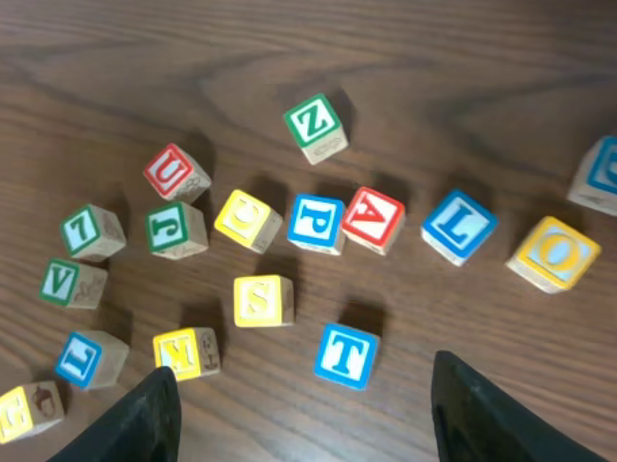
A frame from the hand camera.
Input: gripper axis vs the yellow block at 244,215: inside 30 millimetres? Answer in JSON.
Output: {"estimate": false}
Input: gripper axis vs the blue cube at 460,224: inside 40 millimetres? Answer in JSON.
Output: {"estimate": false}
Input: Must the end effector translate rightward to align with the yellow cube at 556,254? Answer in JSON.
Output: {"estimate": true}
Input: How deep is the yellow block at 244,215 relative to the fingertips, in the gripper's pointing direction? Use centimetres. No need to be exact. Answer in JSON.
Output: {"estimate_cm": 19}
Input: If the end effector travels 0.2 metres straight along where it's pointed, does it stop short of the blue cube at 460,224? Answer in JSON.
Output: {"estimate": false}
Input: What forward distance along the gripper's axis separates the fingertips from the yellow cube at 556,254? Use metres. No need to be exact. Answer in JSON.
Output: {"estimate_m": 0.13}
